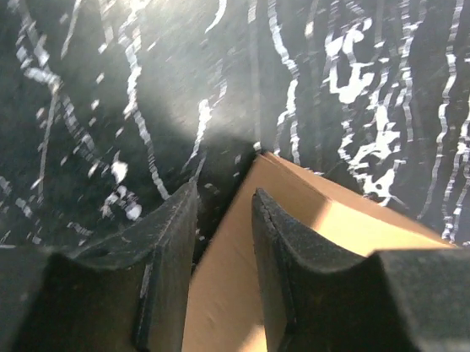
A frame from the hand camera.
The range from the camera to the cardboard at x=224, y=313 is 16 cm.
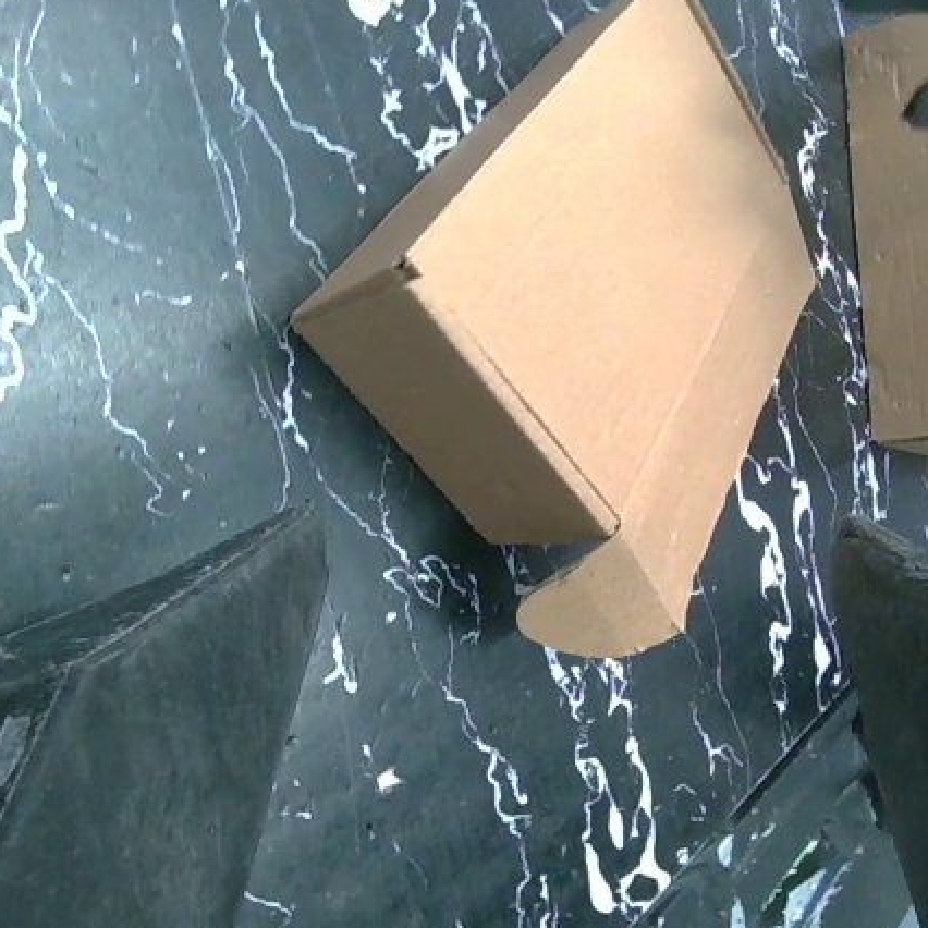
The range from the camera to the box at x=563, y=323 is 23 cm.
